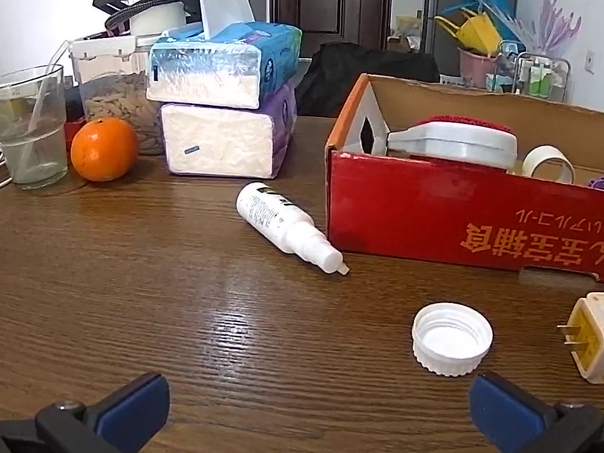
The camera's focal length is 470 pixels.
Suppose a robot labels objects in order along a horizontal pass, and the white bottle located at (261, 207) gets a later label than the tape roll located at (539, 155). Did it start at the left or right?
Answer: right
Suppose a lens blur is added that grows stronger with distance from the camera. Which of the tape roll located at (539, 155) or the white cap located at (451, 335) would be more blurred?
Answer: the tape roll
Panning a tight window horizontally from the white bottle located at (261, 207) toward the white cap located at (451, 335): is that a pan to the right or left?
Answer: right
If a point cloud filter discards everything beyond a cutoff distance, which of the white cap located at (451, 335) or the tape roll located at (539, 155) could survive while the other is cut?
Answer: the white cap
